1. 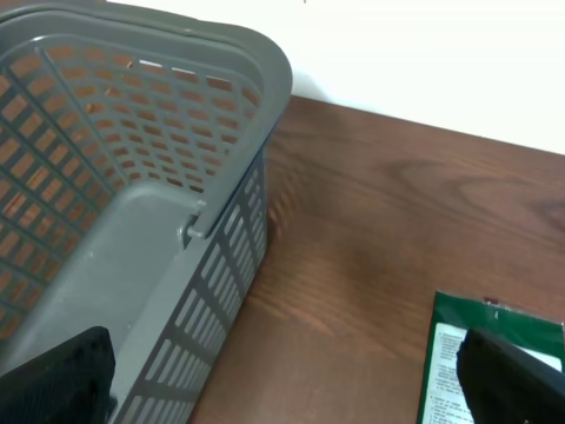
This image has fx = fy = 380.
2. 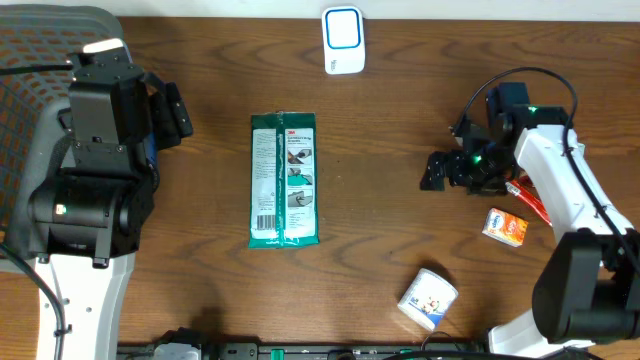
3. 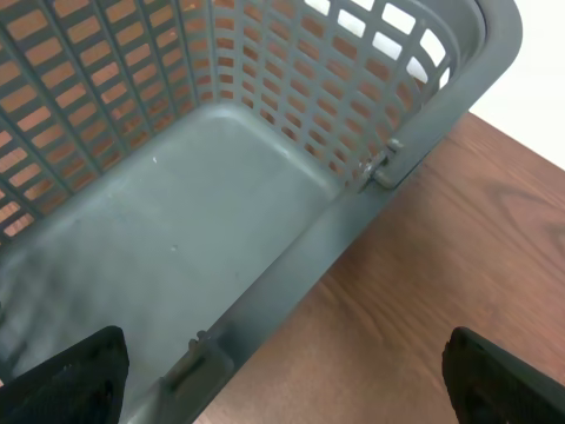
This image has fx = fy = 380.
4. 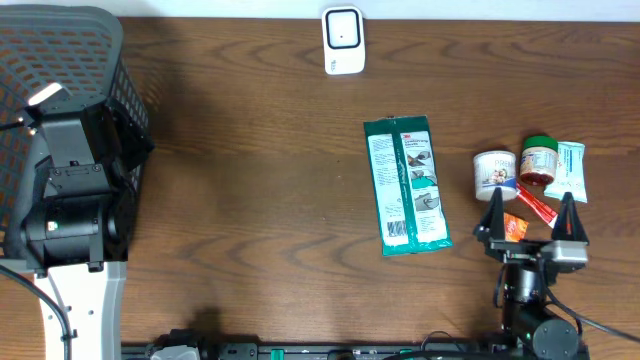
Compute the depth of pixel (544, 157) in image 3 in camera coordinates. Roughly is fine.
21 inches
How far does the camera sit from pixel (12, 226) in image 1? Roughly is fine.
16 inches
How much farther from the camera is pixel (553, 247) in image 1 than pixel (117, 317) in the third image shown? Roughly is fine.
4 inches
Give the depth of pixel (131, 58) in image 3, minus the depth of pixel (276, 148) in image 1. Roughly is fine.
-10 inches
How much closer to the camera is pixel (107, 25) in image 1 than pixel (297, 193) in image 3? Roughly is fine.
5 inches
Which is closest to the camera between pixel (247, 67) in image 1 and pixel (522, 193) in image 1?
pixel (247, 67) in image 1
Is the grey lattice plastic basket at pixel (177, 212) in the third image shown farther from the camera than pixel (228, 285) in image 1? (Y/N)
Y
